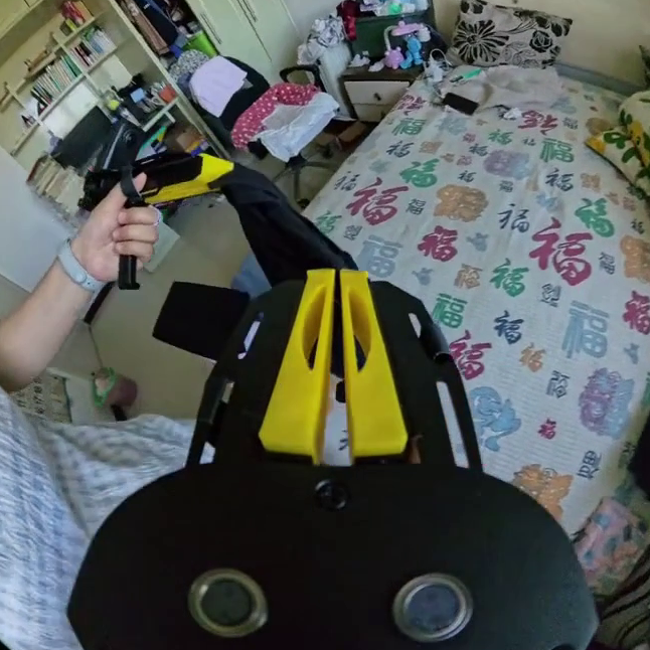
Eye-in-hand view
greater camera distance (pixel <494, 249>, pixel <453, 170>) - pixel <453, 170>
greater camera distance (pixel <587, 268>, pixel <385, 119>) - pixel <385, 119>
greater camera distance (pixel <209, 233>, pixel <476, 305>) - pixel <209, 233>
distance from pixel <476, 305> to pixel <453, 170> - 576 millimetres
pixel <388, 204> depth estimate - 975 millimetres
